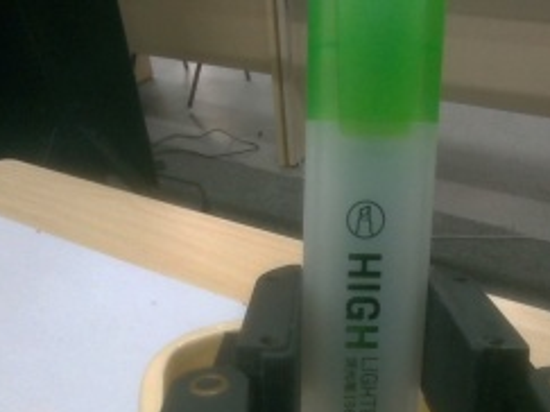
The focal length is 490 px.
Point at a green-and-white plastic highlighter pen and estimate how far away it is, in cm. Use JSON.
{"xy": [374, 48], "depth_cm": 7.9}
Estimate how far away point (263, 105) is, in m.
2.254
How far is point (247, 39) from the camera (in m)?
1.526
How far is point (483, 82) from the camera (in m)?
1.343
